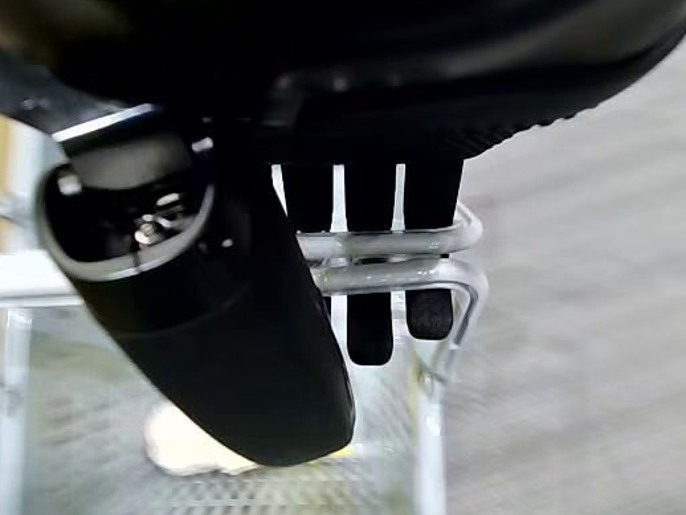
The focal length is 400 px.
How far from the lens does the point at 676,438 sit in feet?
1.663

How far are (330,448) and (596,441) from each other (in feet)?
1.871

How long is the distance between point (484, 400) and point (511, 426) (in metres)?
0.048

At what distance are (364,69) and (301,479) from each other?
364mm

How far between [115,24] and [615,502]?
661 millimetres

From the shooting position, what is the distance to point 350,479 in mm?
347

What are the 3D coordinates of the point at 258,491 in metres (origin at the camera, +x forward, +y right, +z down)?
(0.333, -0.074, 0.204)

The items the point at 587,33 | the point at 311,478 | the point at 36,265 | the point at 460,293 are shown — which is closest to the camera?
the point at 587,33

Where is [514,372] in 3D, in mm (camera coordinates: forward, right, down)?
(556, 241, 163)

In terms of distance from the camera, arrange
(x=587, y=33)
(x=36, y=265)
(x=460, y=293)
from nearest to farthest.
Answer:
(x=587, y=33) < (x=460, y=293) < (x=36, y=265)

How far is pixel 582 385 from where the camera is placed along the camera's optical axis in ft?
1.782

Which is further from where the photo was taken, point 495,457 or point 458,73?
point 495,457

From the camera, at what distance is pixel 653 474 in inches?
19.34

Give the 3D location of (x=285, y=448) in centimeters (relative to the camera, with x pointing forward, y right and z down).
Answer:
(9.1, -1.4, 4.5)

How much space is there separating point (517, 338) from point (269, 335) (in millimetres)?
582

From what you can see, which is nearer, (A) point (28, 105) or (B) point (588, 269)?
(A) point (28, 105)

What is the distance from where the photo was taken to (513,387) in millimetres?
548

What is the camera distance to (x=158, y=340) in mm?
59

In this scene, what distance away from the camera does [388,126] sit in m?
0.061

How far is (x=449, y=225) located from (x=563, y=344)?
0.546 m

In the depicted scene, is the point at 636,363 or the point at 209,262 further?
the point at 636,363

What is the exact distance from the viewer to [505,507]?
1.620 feet

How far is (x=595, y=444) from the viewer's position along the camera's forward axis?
0.514 meters
